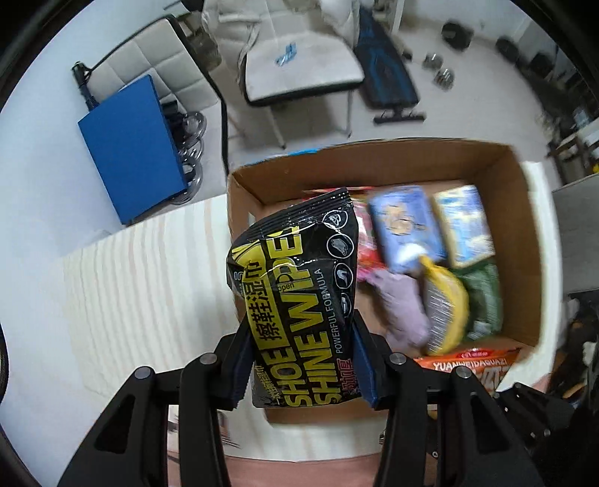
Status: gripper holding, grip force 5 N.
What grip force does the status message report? The status message reports a grip force of 5 N.
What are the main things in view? A shoe wipe packet, a cardboard box of packaged items, a table, chairs, dumbbells and a gripper.
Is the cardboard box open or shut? The cardboard box is open.
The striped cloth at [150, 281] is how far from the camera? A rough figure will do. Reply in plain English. Looks like 354 mm.
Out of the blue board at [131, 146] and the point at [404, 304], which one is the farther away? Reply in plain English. That's the blue board.
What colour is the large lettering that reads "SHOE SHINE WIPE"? The large lettering is yellow.
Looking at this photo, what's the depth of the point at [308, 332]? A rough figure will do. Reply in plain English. I'd estimate 94 mm.
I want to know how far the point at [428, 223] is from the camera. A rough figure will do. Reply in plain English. Maybe 261 mm.
